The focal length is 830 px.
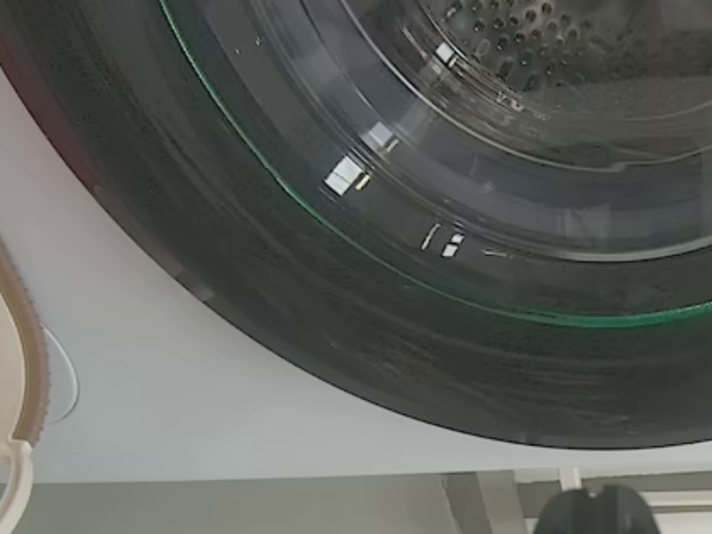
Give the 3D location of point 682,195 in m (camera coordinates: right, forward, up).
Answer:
(0.160, 0.399, 0.039)

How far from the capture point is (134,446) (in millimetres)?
598

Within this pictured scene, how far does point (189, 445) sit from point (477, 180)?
27.3cm

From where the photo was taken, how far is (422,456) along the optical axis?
53.6cm

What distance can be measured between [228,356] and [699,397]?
0.931ft

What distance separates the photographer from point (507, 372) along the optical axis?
42.4cm

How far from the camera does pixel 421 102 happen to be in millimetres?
446

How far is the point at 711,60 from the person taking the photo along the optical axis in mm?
380

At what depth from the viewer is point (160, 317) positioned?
53.4 centimetres

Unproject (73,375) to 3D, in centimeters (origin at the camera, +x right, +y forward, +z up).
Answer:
(-16.9, 57.4, -7.1)

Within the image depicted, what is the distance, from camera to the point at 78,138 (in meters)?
0.43

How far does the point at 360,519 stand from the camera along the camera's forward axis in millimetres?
1298

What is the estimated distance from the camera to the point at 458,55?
433mm

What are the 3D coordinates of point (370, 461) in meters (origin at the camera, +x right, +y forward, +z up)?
(0.008, 0.552, -0.128)

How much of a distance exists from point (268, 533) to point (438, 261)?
0.72 m

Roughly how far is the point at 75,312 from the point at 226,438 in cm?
11.4

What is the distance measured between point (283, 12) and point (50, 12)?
9.8cm

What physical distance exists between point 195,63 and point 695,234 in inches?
9.35
